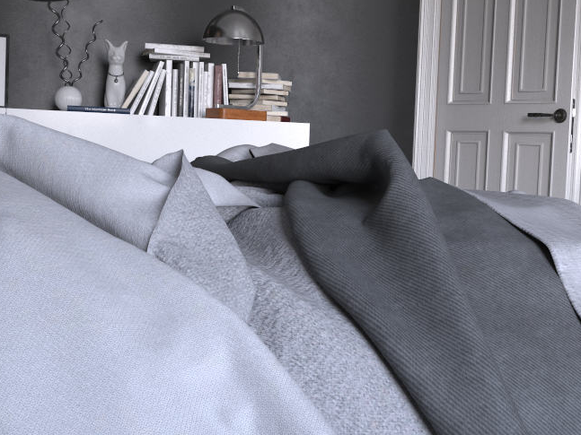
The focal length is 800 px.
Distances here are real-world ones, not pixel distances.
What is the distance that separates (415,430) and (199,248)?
32 centimetres

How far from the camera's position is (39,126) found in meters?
1.10

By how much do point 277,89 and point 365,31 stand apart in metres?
0.89

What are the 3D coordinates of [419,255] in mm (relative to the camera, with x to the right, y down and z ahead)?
(151, 44, 923)

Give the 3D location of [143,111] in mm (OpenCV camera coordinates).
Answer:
(-769, -557, 4231)

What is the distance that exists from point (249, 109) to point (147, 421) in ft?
11.4

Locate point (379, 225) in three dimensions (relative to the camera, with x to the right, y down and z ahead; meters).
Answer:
(0.11, 0.01, 1.01)

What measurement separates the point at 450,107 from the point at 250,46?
4.38ft

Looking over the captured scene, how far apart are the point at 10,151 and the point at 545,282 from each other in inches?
28.3

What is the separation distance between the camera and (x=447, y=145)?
506cm

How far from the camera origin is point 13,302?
2.63ft

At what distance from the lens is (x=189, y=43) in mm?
4614

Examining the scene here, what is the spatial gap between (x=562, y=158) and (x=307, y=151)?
3.38 metres

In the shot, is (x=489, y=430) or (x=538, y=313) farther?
(x=538, y=313)

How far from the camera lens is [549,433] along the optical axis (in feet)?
2.66

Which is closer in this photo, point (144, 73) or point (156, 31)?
point (144, 73)

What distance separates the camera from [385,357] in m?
0.84

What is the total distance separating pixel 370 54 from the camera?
16.3 ft

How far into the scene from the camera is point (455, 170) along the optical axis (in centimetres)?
501

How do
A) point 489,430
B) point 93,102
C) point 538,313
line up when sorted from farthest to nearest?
point 93,102
point 538,313
point 489,430

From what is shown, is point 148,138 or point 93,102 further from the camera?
point 93,102

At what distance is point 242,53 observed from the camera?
4.71 metres

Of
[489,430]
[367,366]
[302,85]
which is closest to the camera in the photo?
[489,430]
